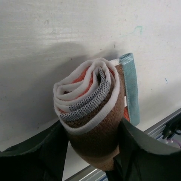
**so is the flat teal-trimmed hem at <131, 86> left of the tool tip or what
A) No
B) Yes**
A) No

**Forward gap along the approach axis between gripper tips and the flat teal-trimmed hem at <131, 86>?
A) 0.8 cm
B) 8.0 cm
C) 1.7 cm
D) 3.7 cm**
D) 3.7 cm

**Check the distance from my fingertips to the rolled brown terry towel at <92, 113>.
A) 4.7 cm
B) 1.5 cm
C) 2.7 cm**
A) 4.7 cm

